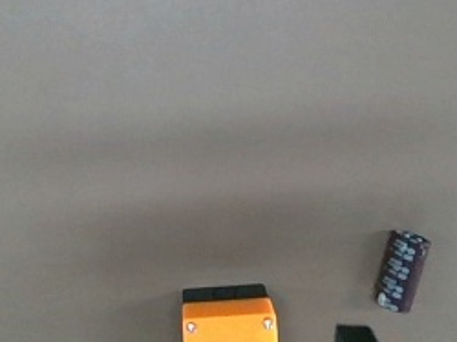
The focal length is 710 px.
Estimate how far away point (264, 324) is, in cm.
54.2
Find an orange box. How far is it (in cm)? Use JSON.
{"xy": [231, 333], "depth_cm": 54.2}
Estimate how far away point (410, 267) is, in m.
0.579
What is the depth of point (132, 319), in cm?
60.2
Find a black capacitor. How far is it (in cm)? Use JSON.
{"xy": [404, 255], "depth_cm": 58.1}
